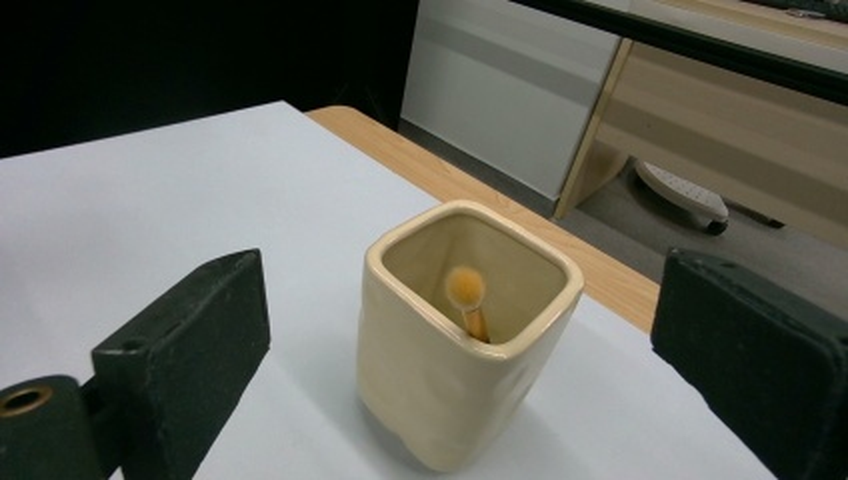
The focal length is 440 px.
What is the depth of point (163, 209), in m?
0.354
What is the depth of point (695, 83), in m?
1.111
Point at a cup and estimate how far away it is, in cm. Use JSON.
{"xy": [455, 339], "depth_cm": 15.9}
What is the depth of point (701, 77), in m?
1.096
